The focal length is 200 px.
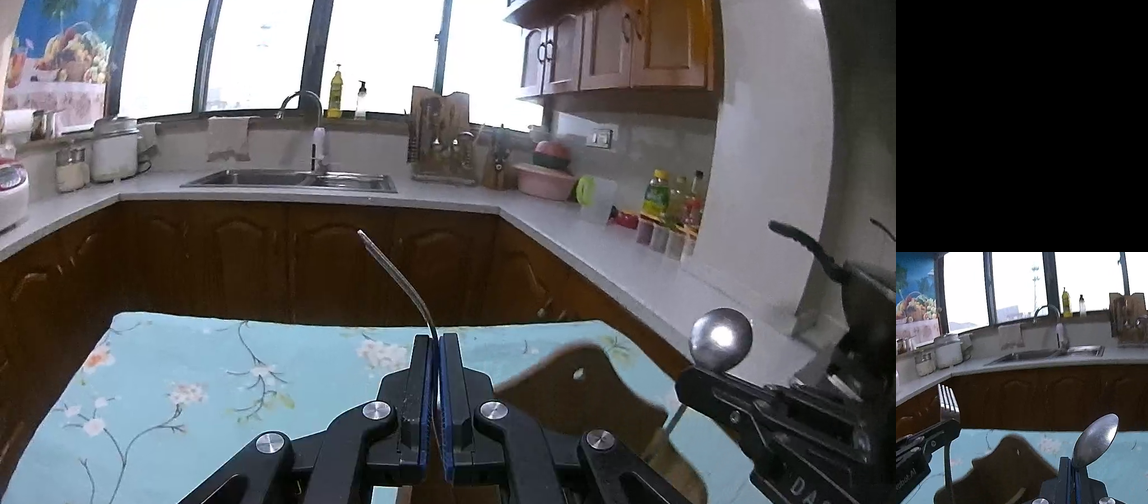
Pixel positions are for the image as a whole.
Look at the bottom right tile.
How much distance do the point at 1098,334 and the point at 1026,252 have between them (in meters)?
1.108

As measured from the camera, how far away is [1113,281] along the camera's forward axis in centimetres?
152.4

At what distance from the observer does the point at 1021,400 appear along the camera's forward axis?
131.4cm

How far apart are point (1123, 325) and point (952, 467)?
1314mm

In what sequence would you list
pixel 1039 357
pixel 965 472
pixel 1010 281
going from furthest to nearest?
pixel 1010 281 → pixel 1039 357 → pixel 965 472

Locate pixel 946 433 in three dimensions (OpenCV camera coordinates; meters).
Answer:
(-0.068, 0.046, 0.166)

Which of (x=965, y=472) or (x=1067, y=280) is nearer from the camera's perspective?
(x=965, y=472)

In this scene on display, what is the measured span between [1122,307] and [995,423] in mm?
1209

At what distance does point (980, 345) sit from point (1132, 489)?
190.6 centimetres

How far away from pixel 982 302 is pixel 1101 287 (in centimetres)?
119.6

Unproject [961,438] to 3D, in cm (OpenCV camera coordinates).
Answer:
(-17.6, 16.1, 54.0)

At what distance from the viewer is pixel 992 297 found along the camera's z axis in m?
2.003

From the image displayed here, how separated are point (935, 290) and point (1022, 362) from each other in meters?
1.706

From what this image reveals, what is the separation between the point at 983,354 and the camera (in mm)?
1992

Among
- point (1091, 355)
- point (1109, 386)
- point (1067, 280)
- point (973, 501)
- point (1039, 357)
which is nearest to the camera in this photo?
point (973, 501)

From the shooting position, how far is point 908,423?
110.9 centimetres

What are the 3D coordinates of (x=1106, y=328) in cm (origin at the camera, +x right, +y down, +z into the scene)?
(64.7, -41.0, 148.7)

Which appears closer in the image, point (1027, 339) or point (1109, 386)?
point (1109, 386)

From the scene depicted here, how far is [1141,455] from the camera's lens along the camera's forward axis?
1.060 feet

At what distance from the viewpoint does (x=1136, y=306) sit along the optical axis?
1222 mm

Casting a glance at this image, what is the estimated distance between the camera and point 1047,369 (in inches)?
46.84

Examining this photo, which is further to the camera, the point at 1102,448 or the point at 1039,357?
the point at 1039,357

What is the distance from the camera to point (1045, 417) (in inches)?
50.21
